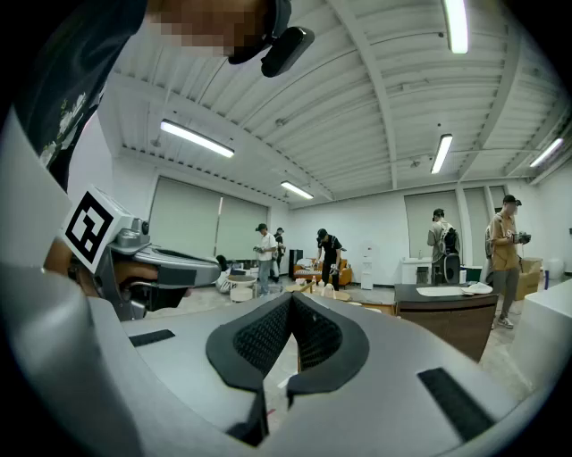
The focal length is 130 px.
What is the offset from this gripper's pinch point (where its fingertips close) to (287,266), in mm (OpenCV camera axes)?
(-196, 1362, 4707)

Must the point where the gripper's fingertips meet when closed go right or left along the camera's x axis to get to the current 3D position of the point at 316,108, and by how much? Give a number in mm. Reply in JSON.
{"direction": "right", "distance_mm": 315}

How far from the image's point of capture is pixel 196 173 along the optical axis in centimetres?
282.4

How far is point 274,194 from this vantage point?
14.657 ft

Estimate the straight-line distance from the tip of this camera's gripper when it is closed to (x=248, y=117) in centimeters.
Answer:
222.8

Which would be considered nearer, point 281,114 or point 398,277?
point 281,114

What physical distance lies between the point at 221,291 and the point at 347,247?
352.2 cm

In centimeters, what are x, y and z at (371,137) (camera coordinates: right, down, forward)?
(126.7, -145.6, 177.2)

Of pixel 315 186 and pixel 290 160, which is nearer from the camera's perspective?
pixel 290 160

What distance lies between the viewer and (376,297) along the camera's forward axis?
8.096ft

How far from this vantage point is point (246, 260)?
4.015m

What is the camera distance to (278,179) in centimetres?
345.6

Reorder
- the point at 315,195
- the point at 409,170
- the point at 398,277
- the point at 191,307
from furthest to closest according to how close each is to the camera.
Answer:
the point at 315,195
the point at 398,277
the point at 409,170
the point at 191,307

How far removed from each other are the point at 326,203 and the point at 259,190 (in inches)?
88.85

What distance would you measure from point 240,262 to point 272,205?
7.215 feet

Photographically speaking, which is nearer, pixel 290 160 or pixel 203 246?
pixel 290 160

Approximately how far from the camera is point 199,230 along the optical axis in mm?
3089

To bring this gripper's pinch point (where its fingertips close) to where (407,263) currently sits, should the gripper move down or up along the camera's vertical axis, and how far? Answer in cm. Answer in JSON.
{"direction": "down", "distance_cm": 77.3}

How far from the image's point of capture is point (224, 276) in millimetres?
3024

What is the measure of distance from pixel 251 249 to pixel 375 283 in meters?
3.784

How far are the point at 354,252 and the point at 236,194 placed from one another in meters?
3.826

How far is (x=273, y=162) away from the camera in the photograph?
2366mm

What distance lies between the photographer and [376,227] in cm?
339.5

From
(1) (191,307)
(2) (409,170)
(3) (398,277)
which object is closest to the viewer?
(1) (191,307)

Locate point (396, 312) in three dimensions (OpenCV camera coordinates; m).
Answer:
(0.679, 0.561, 0.672)

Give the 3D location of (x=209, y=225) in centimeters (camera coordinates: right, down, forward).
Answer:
(-223.0, -6.2, 328.9)

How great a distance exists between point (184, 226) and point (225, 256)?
53.87 inches
